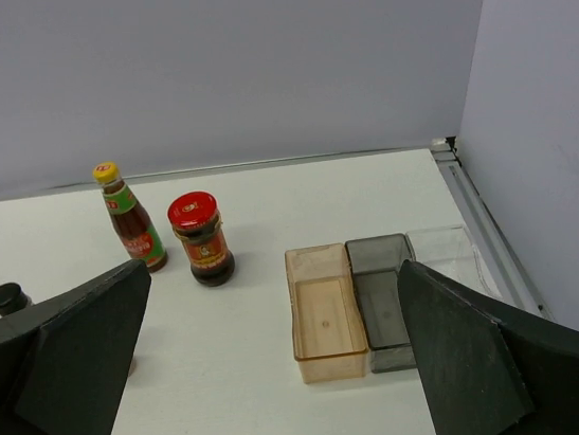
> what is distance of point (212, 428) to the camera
About 0.467 m.
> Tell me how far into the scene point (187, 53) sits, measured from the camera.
About 0.675 m.
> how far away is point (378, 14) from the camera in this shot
About 0.644 m.
